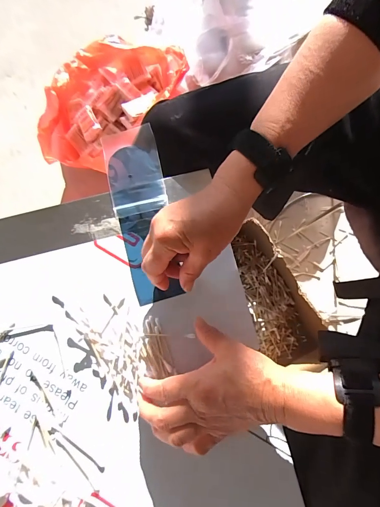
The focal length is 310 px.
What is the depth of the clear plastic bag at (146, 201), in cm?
37.3
